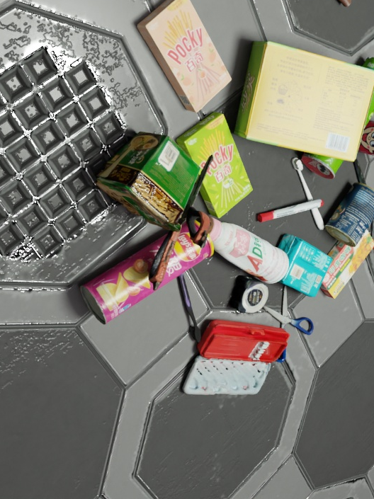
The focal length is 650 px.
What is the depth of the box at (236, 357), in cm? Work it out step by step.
Edges: (183, 392), (289, 334)
Physical size across the line of sight ~ 22.9 cm
Apparent size = sqrt((289 - 183)**2 + (392 - 334)**2) = 121 px
Depth = focal length * physical size / apparent size = 650 * 22.9 / 121 = 123.0 cm
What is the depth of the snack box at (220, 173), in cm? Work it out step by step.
Edges: (197, 123), (234, 206)
Physical size across the line of sight ~ 15.1 cm
Apparent size = sqrt((234 - 197)**2 + (206 - 123)**2) = 91 px
Depth = focal length * physical size / apparent size = 650 * 15.1 / 91 = 107.9 cm
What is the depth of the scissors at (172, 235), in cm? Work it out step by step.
Edges: (213, 160), (148, 279)
Physical size across the line of sight ~ 20.2 cm
Apparent size = sqrt((213 - 148)**2 + (279 - 160)**2) = 136 px
Depth = focal length * physical size / apparent size = 650 * 20.2 / 136 = 96.5 cm
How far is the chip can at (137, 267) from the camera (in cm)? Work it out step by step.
Edges: (95, 314), (210, 241)
Physical size across the line of sight ~ 21.4 cm
Apparent size = sqrt((210 - 95)**2 + (314 - 241)**2) = 136 px
Depth = focal length * physical size / apparent size = 650 * 21.4 / 136 = 102.3 cm
